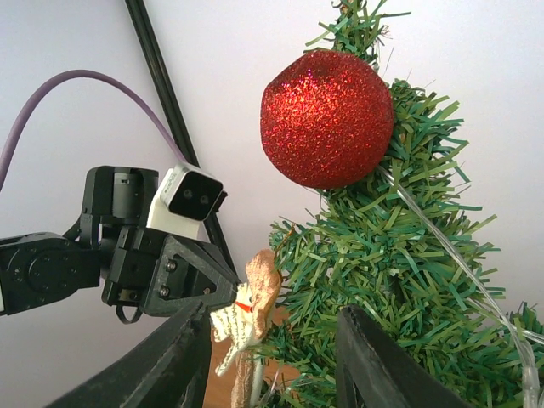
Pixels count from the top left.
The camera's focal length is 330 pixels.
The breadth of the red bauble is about 0.05 meters.
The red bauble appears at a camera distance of 0.10 meters.
